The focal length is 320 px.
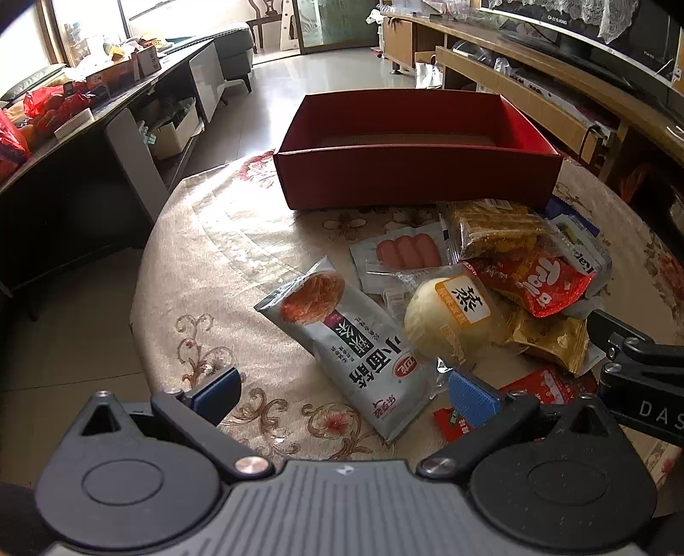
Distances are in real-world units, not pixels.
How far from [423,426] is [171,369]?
0.191 m

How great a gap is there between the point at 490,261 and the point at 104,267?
819 mm

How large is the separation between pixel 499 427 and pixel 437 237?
0.694ft

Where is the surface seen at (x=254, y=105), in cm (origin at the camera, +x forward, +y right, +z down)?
(124.2, -42.1, -88.7)

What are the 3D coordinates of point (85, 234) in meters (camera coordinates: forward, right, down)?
(0.478, -0.529, -0.127)

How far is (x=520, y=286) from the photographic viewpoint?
210 millimetres

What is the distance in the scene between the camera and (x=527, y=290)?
0.681ft

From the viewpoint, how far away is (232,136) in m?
1.049

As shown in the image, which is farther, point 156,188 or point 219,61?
point 219,61

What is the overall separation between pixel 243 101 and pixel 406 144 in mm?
1471

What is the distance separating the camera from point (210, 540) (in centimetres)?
3.8

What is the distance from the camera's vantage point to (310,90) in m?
1.314

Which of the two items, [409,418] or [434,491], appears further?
[409,418]

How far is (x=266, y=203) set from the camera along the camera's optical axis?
319 millimetres

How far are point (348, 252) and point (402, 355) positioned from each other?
10.9 centimetres

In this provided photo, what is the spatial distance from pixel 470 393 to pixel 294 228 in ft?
0.761

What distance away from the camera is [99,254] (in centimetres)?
52.9

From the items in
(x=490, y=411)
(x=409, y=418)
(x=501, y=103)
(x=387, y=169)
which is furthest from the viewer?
(x=501, y=103)

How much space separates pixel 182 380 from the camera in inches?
8.43

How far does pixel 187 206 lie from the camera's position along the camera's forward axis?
0.334 meters

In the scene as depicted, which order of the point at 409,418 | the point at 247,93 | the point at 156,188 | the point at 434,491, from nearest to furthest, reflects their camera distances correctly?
the point at 434,491 < the point at 409,418 < the point at 156,188 < the point at 247,93

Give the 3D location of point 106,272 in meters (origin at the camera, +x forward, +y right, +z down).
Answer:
(0.623, -0.592, -0.060)

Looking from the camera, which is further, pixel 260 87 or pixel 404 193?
pixel 260 87
